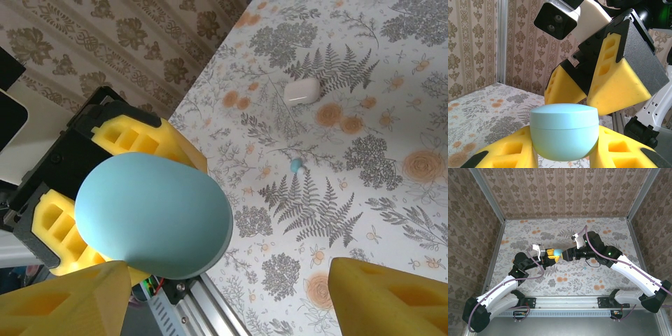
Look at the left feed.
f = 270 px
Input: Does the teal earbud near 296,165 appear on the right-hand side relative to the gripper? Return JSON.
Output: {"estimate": true}
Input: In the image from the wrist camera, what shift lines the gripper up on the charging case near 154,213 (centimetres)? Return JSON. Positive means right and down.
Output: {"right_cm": -2.5, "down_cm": -1.9}
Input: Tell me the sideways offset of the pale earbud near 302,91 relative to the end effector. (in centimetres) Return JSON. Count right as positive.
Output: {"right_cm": 12.6}
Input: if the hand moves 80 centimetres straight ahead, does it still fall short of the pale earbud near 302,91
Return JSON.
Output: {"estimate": false}
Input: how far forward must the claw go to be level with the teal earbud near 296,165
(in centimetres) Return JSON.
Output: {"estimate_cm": 30.3}
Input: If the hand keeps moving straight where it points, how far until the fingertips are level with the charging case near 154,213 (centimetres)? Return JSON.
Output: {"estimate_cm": 0.7}
